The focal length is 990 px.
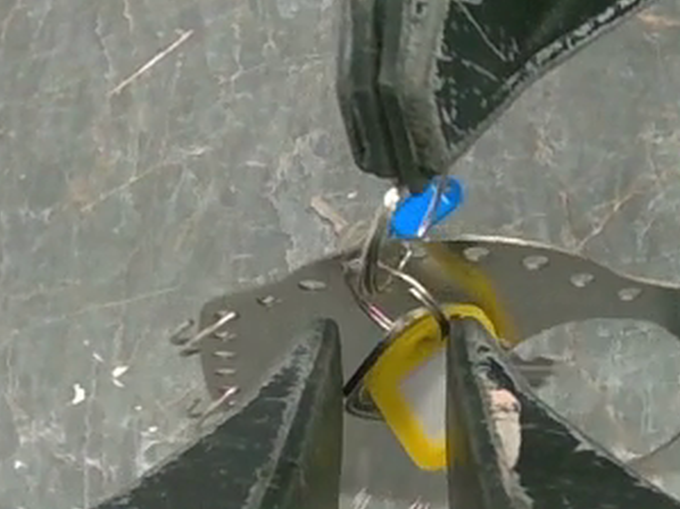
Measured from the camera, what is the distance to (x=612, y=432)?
1.469 feet

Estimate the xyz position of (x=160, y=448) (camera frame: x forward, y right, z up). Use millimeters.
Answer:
(512, -91, -98)

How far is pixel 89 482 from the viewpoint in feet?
1.69

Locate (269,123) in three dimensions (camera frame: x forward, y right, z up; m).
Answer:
(0.598, -0.042, 0.080)

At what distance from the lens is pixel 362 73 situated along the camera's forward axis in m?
0.11

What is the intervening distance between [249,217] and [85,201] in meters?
0.11

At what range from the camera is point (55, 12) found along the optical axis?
706mm

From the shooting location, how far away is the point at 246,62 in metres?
0.63

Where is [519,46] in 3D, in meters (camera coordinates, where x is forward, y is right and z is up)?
(0.131, 0.024, 0.028)

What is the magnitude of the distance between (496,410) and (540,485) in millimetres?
20

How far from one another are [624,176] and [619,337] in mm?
93

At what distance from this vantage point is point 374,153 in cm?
11.7

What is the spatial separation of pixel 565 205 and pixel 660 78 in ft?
0.32

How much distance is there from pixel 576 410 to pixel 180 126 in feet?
1.00

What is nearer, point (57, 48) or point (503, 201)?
point (503, 201)

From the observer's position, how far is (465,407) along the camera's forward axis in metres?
0.11

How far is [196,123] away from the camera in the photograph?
61.4 cm

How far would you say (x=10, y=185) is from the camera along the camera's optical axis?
634mm

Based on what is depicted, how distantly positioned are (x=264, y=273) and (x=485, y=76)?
1.409ft
